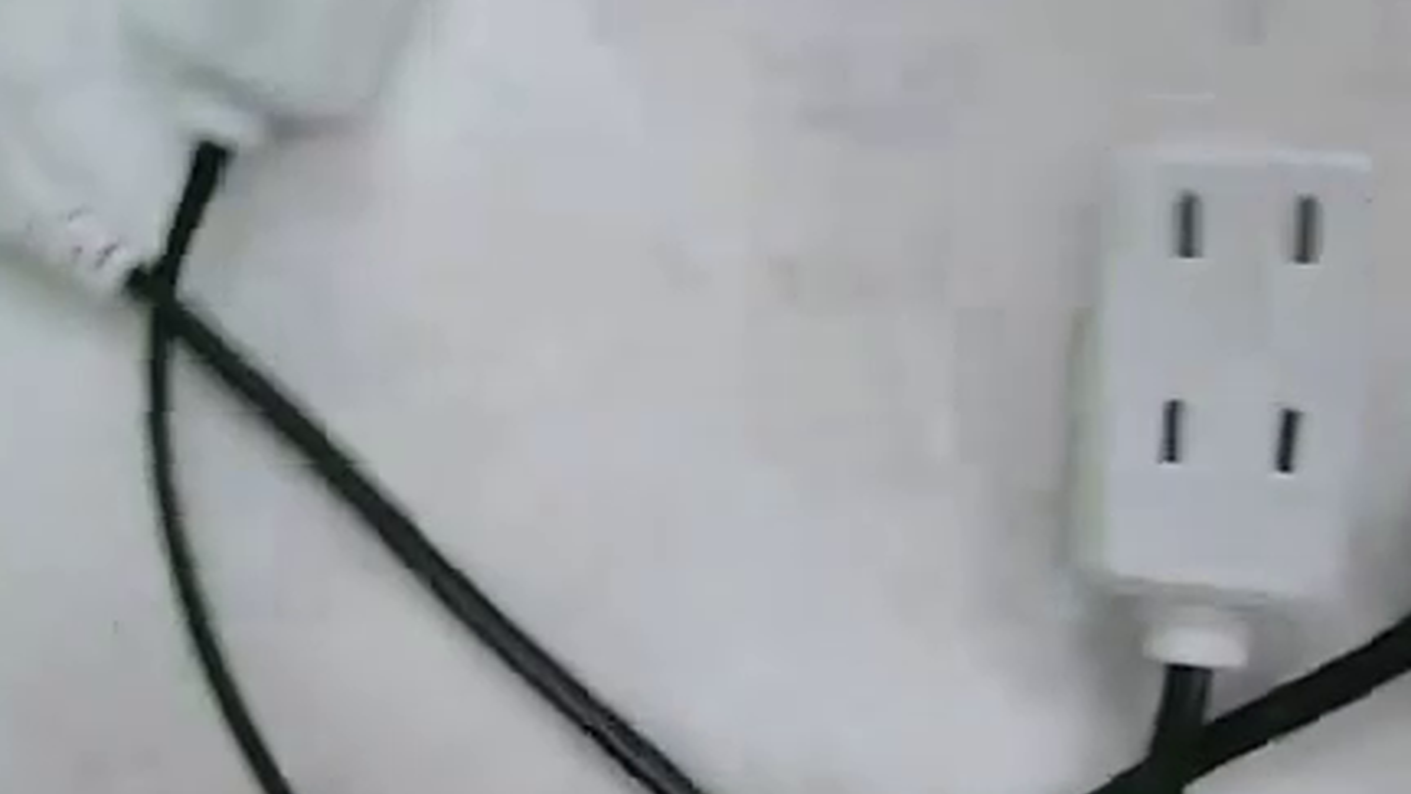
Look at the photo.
- Work out how long the white rectangular plastic outlet socket is. In inches, please.
= 1.9
- Give me the range from the camera to the white two-prong plug. In inches, please.
= 7.4
- How far does the camera sit from the white rectangular plastic outlet socket in inches?
= 6.3
